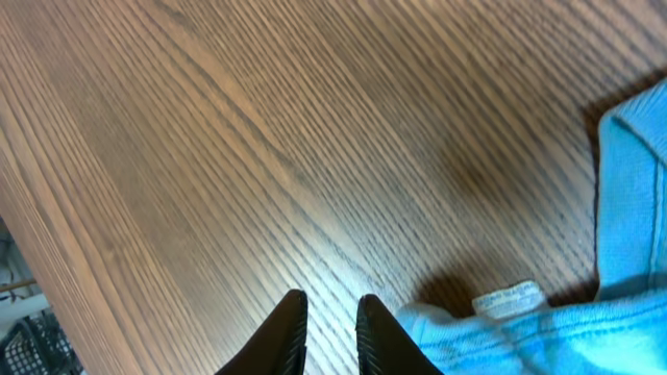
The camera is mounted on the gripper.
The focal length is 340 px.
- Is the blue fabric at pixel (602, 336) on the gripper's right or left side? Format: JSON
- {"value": "right"}
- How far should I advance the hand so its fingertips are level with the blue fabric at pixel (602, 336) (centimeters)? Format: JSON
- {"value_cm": 1.6}
